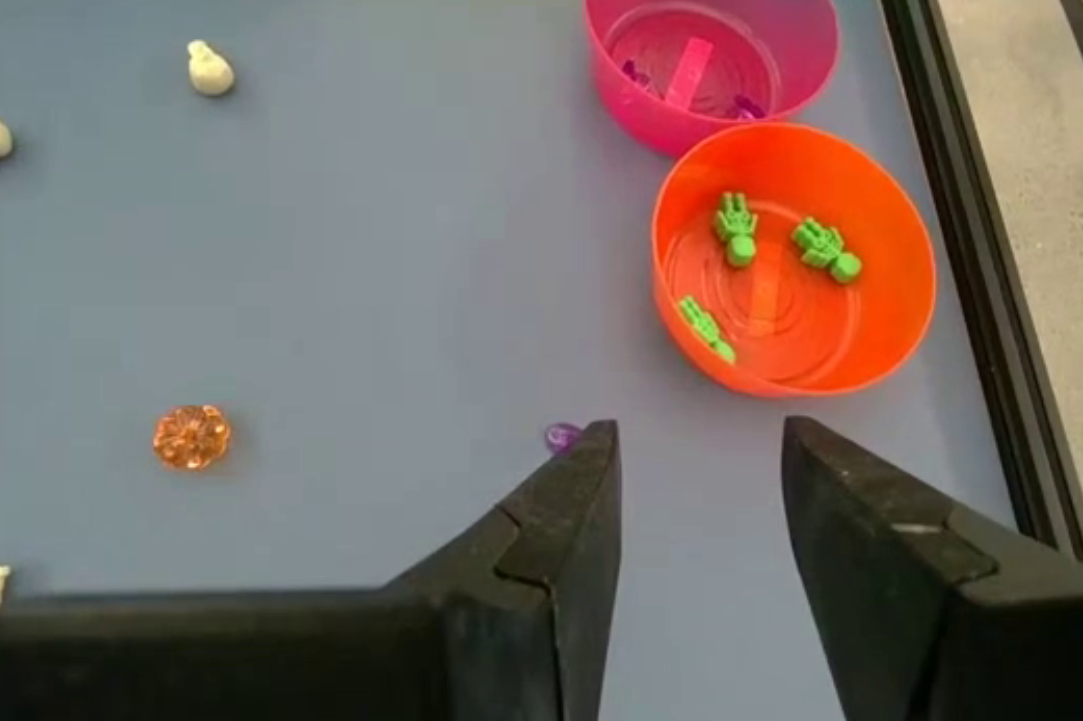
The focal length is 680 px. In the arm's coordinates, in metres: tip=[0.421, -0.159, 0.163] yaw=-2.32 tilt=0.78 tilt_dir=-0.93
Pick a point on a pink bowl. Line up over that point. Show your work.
Pink bowl: pixel (637, 98)
Where the gripper would land: (583, 556)
Offset right in the image ≈ 0.012 m
Offset up in the image ≈ 0.186 m
Image right, in the arm's axes = (cos(yaw), sin(yaw)) = (cos(-2.32), sin(-2.32)) = (-0.681, -0.732)
Image up, in the arm's axes = (-sin(yaw), cos(yaw)) = (0.732, -0.681)
Move = offset right × image right + offset up × image up = 0.012 × (-0.681, -0.732) + 0.186 × (0.732, -0.681) = (0.128, -0.135) m
Target = tip + move = (0.421, -0.159) + (0.128, -0.135) = (0.549, -0.294) m
Distance to move = √(0.128² + (-0.135)²) = 0.186 m
Already lined up (within 0.02 m)? 0.186 ≥ 0.02, so no
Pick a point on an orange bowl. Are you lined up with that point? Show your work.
Orange bowl: pixel (886, 327)
Where the gripper would land: (583, 556)
Offset right in the image ≈ 0.122 m
Offset up in the image ≈ 0.093 m
Image right, in the arm's axes = (cos(yaw), sin(yaw)) = (cos(-2.32), sin(-2.32)) = (-0.681, -0.732)
Image up, in the arm's axes = (-sin(yaw), cos(yaw)) = (0.732, -0.681)
Move = offset right × image right + offset up × image up = 0.122 × (-0.681, -0.732) + 0.093 × (0.732, -0.681) = (-0.015, -0.153) m
Target = tip + move = (0.421, -0.159) + (-0.015, -0.153) = (0.406, -0.312) m
Distance to move = √((-0.015)² + (-0.153)²) = 0.154 m
Lined up (within 0.02 m)? 0.154 ≥ 0.02, so no
